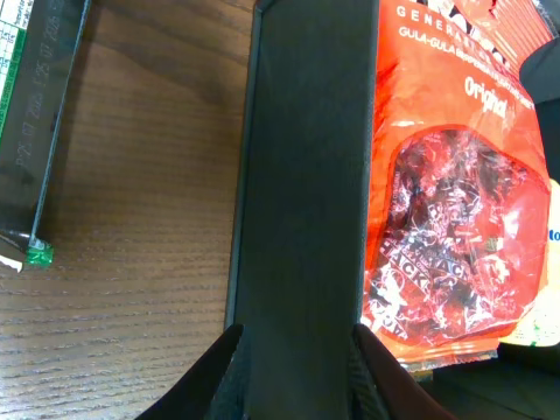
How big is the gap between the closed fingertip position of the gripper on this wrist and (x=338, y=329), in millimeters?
15

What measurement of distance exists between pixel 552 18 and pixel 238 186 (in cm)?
15.8

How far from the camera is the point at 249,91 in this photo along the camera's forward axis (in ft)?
0.575

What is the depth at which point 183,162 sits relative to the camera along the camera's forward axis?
161 millimetres

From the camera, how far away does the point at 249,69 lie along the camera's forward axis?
176mm

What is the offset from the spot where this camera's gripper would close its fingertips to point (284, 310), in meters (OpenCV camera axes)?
(-0.002, 0.000, 0.034)

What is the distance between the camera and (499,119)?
0.136m

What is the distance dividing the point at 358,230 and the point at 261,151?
0.074 m

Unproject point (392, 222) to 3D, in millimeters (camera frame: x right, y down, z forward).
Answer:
(37, 4, 122)

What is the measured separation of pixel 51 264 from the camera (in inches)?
5.38

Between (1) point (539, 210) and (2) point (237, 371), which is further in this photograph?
(1) point (539, 210)

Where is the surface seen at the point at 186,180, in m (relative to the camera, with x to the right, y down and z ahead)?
(-0.039, -0.013, 0.161)

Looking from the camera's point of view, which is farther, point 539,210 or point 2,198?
point 539,210

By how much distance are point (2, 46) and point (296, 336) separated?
0.124 metres

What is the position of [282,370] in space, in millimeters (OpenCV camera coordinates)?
(1, 53, 125)

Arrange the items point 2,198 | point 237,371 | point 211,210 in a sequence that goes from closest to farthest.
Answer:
1. point 237,371
2. point 2,198
3. point 211,210

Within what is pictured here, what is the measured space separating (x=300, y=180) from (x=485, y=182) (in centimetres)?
7.1

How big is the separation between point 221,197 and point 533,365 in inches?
8.52

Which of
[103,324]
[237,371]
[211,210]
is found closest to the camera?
[237,371]

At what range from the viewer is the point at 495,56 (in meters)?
0.147

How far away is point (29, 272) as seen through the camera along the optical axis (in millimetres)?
133

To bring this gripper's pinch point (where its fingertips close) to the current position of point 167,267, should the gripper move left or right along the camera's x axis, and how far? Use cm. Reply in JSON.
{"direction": "left", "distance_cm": 4.9}

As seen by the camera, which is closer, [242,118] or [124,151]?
[124,151]

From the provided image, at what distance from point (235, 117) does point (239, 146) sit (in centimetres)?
1.3

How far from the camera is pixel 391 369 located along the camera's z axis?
6.8 cm

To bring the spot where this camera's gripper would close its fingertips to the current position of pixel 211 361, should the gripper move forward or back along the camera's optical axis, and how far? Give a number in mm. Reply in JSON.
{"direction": "back", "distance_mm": 23}

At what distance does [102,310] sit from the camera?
144mm
